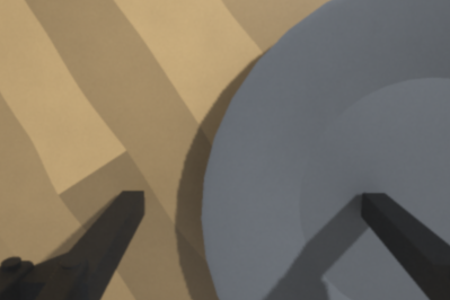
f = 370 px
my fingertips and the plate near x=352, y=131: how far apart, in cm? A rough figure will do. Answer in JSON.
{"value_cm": 5}
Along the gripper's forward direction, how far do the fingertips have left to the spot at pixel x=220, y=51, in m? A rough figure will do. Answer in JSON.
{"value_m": 0.01}
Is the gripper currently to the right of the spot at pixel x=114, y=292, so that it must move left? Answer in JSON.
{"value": true}
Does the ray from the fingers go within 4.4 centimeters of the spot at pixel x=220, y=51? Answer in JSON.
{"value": false}
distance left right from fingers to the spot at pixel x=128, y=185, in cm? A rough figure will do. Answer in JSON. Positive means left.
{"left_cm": 5}
